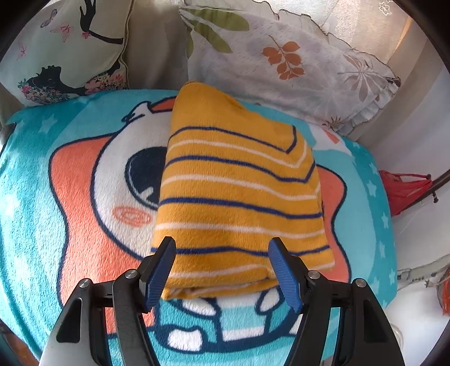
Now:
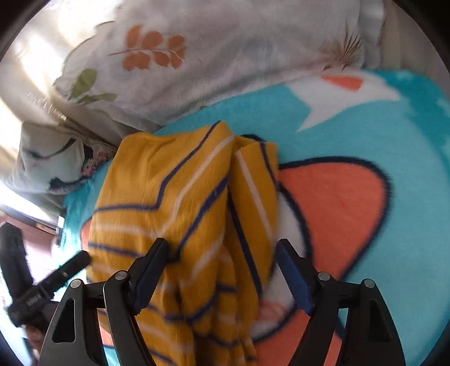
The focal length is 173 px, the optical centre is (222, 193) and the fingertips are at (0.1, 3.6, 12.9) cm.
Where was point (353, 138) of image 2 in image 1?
[332, 163]
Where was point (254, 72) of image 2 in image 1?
[300, 108]
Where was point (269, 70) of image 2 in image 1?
[305, 112]
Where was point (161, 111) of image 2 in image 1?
[234, 86]
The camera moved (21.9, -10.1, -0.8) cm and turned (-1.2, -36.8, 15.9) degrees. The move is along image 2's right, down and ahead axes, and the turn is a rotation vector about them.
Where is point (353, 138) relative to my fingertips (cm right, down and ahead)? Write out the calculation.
Same point in image 1: (332, 163)
Lens distortion: too large to triangulate
Estimated depth: about 12.0 cm
Right of the camera: about 12.2 cm
Down from the camera: about -5.1 cm
Offset = (right, down, depth) - fingertips = (12.2, -5.1, 12.0) - (0.1, 3.6, 12.9) = (12.1, -8.7, -0.9) cm
Would the fingertips close on that exact spot? no
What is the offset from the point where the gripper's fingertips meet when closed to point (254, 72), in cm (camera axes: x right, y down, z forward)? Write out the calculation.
Same point in image 1: (300, 108)
Lens distortion: too large to triangulate
Estimated depth: about 16.7 cm
Right of the camera: about 3.8 cm
Down from the camera: about -14.5 cm
Offset = (right, down, depth) - fingertips = (3.8, -14.5, 16.7) - (0.1, 3.6, 12.9) = (3.7, -18.1, 3.8) cm
Would the fingertips close on that exact spot? no
